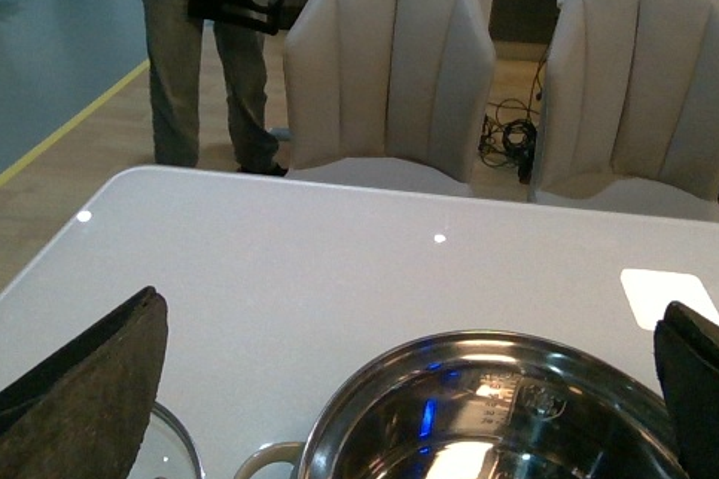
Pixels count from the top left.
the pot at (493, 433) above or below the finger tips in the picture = Below
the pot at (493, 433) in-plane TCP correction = Right by 8.3cm; down by 26.6cm
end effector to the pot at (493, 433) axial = 18.1cm
